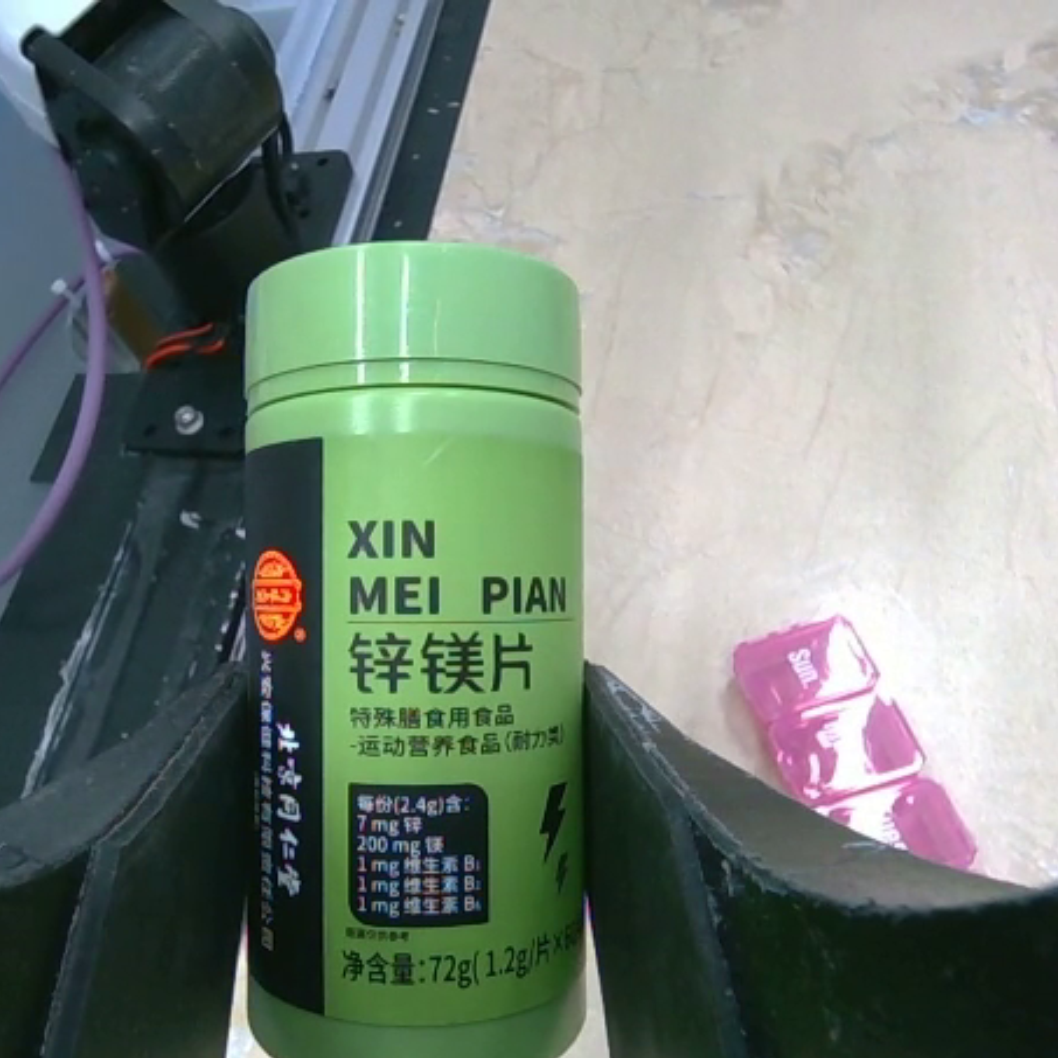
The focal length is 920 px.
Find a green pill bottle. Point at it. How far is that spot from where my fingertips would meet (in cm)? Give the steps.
Where the fingertips would meet: pixel (418, 685), depth ≈ 14.9 cm
Green pill bottle: pixel (416, 909), depth ≈ 11.0 cm
Forward = object depth − fingertip depth = 11.0 − 14.9 = -3.9 cm
Right of the fingertips ≈ 0.0 cm
Down from the fingertips ≈ 2.2 cm
Straight-line distance = √(forward² + right² + down²) = √((-3.9)² + 0.0² + 2.2²) = 4.5 cm
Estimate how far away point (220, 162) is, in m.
0.35
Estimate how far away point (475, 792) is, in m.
0.11
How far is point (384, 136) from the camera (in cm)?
51.1
